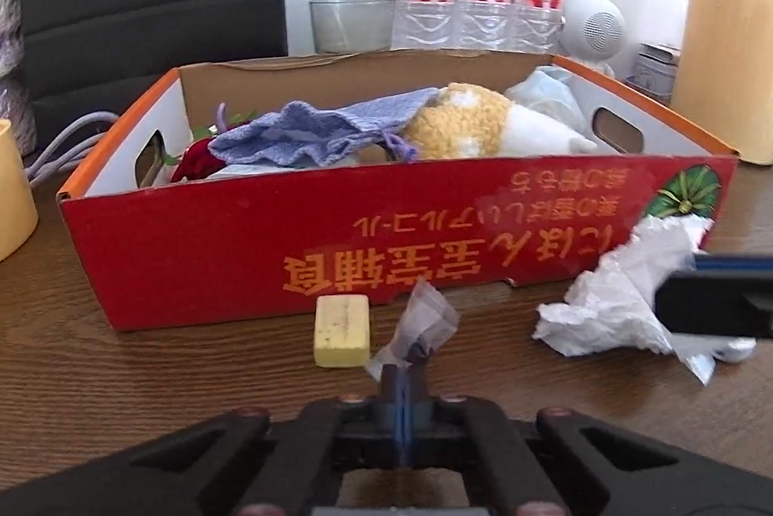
Would a finger opening of 0.36 inches be too small for the yellow block at column 340, row 321? Answer yes or no. Answer: Yes
Looking through the camera, how would the red cardboard box at column 233, row 248 have to move, left/right, up/down and forward/back, to end up at the yellow block at column 340, row 321? (Unit: inches) Count right and down and forward as positive. Answer: +1.6, +1.1, +0.4
